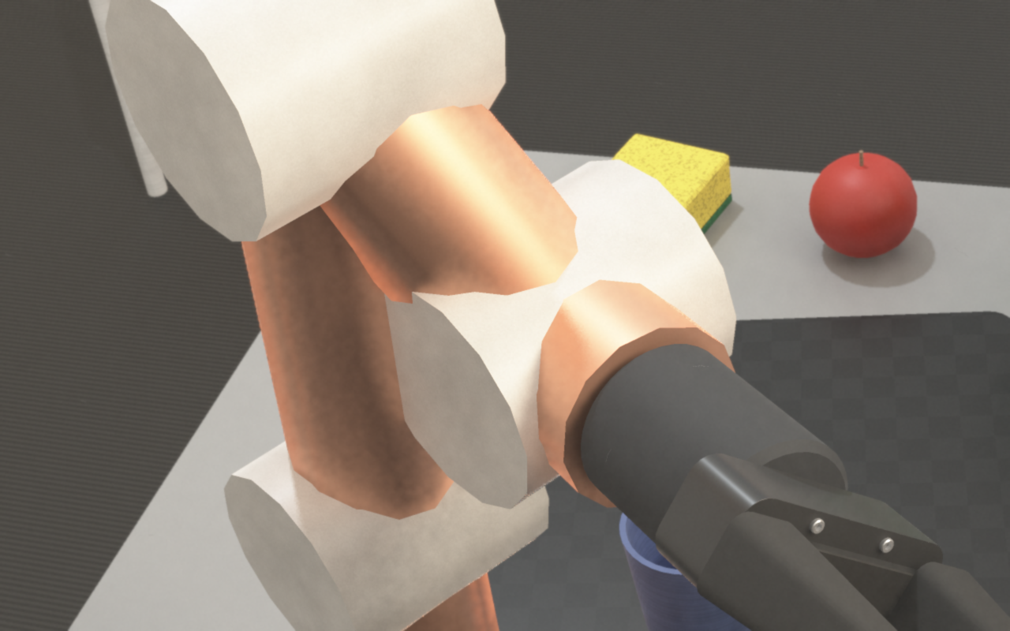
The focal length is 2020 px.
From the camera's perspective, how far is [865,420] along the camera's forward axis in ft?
3.770

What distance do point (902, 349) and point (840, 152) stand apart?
154.3 centimetres

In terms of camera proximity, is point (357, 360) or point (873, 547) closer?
point (873, 547)

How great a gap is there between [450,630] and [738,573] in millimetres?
304

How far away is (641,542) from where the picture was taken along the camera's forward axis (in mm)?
989

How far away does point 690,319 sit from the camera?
72.3 cm

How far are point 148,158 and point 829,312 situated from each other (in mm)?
1741

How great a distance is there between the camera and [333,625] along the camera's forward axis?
2.729ft

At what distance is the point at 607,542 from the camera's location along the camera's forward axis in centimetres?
110.3

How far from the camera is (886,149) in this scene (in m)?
2.693

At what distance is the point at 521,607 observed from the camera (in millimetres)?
1074

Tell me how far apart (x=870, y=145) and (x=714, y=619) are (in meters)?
1.826

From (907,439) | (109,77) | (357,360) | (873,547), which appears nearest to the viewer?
(873,547)

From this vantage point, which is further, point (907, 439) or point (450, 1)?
point (907, 439)

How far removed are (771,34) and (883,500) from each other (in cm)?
193.7

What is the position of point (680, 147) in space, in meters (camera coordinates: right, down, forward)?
(0.115, -0.110, 1.323)

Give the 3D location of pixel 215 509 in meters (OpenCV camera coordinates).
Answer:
(-0.167, 0.112, 1.169)

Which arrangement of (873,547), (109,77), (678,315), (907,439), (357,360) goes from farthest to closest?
(109,77) > (907,439) > (357,360) > (678,315) > (873,547)

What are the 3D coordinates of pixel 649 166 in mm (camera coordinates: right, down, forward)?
(94, -97, 1311)

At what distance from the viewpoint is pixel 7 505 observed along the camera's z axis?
2.382 m

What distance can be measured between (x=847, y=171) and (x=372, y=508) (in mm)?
528

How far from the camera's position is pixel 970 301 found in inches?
48.00

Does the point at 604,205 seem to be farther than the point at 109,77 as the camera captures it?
No
